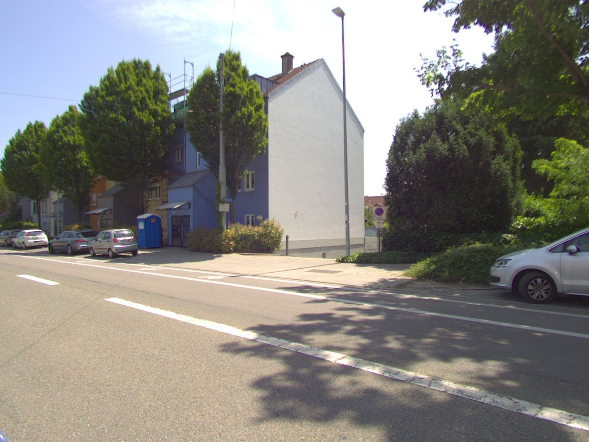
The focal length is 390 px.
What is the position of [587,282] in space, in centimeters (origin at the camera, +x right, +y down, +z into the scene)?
(543, 110, 741)

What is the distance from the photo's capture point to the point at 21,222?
50.4 m

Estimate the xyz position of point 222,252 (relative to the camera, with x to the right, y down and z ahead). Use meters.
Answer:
(-3.82, 1.63, 20.45)

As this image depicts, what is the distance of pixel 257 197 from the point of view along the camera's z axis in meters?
24.3

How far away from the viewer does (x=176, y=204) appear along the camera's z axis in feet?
83.8

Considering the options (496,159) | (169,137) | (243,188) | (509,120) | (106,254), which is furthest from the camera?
(169,137)

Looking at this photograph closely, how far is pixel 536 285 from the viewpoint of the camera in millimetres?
7957

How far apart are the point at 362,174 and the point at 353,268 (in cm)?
1953

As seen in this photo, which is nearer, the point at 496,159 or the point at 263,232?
the point at 496,159

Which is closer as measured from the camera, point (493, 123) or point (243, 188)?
point (493, 123)

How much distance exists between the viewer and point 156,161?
89.2 ft

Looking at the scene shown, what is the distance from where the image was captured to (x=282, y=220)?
81.0ft

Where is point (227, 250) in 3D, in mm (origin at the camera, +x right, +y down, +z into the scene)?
(-3584, 1506, 20435)

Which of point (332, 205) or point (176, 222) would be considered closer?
point (176, 222)

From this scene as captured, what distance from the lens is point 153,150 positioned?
26.6m

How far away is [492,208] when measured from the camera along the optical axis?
15036 mm

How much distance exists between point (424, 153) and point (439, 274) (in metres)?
5.54

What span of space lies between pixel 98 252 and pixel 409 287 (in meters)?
17.8

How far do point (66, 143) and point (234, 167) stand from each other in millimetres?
20358

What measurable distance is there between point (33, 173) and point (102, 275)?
35.6 m

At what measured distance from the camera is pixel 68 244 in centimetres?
2330

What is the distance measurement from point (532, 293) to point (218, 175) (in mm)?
17718

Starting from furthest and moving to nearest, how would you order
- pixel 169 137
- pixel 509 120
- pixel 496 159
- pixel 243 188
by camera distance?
pixel 169 137
pixel 243 188
pixel 496 159
pixel 509 120
